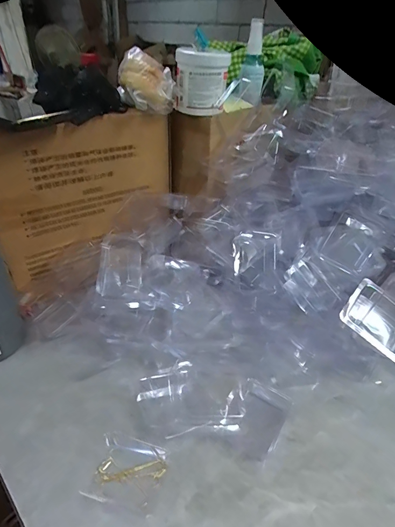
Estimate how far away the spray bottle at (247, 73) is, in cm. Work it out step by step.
Edges: (262, 18), (230, 112)
Real span ≈ 15.5 cm
Apparent span = √((262 - 230)² + (112 - 18)²) = 99 px
Focal length ≈ 330 px
Depth = focal length × real span / apparent span = 330 × 15.5 / 99 = 51.7 cm
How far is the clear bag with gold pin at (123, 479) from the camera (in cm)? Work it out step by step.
Edges: (141, 440), (113, 505)
Real span ≈ 7.1 cm
Apparent span = √((141 - 113)² + (505 - 440)²) = 71 px
Depth = focal length × real span / apparent span = 330 × 7.1 / 71 = 33.0 cm
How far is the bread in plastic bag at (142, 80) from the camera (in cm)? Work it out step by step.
Edges: (139, 48), (139, 110)
Real span ≈ 8.9 cm
Apparent span = 110 - 48 = 62 px
Depth = focal length × real span / apparent span = 330 × 8.9 / 62 = 47.4 cm
